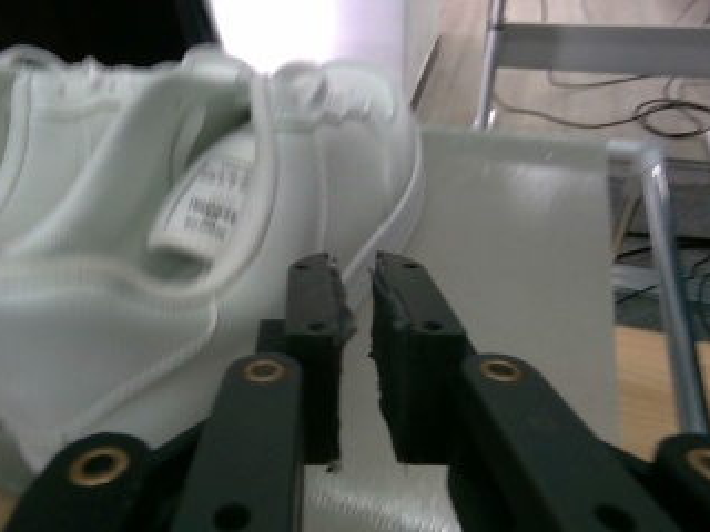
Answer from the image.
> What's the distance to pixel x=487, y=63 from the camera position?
About 163.3 centimeters.
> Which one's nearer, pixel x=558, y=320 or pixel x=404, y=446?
Pixel x=404, y=446.
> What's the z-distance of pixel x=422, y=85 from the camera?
About 209.6 centimeters.
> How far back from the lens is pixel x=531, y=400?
About 6.8 centimeters.
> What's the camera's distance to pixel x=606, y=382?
About 19.5 centimeters.
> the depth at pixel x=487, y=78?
About 165.3 centimeters.
